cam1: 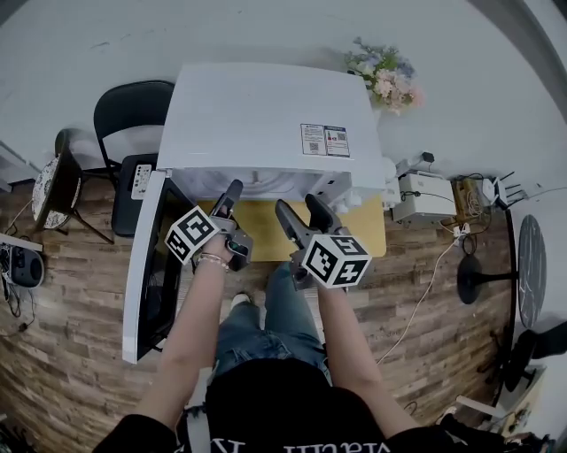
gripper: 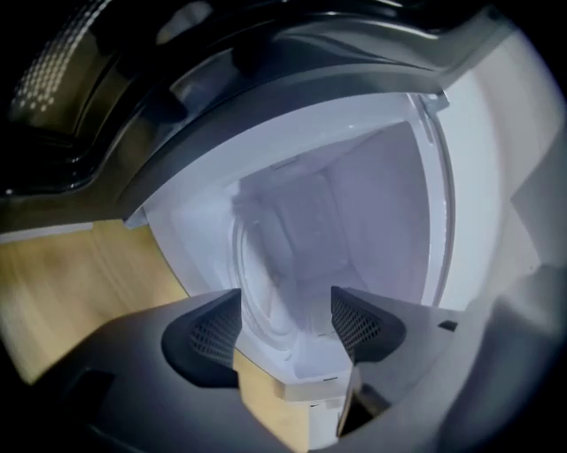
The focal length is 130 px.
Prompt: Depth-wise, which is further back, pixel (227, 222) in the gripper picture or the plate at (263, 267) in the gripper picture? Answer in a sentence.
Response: Of pixel (227, 222) in the gripper picture and the plate at (263, 267) in the gripper picture, the one farther from the camera is the plate at (263, 267) in the gripper picture.

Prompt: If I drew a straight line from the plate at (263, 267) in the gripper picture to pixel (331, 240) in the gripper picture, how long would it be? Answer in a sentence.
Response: The plate at (263, 267) in the gripper picture and pixel (331, 240) in the gripper picture sit about 20.8cm from each other.

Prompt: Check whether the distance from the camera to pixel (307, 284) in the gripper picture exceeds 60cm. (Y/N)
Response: N

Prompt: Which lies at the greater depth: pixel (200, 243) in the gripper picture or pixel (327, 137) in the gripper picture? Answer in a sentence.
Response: From the camera's viewpoint, the farther of pixel (200, 243) in the gripper picture and pixel (327, 137) in the gripper picture is pixel (200, 243) in the gripper picture.

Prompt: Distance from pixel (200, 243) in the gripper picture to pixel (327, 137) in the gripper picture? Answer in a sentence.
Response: The Euclidean distance from pixel (327, 137) in the gripper picture to pixel (200, 243) in the gripper picture measures 12.2cm.

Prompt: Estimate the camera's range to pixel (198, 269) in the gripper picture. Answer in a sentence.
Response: The camera sees pixel (198, 269) in the gripper picture at a depth of 9.0cm.

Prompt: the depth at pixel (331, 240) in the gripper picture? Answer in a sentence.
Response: Looking through the camera, pixel (331, 240) in the gripper picture is about 35.0cm away.

